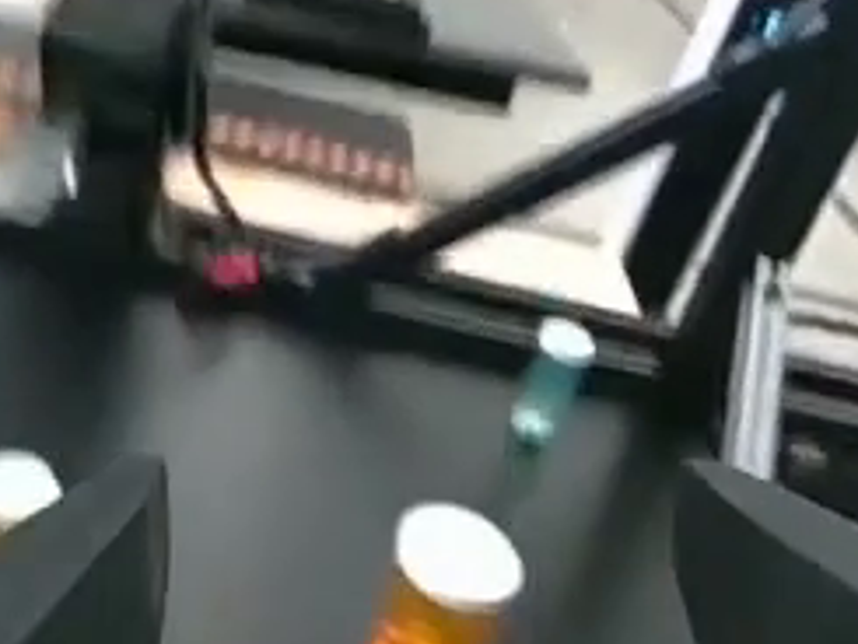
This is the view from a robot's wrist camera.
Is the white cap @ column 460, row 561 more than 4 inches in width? no
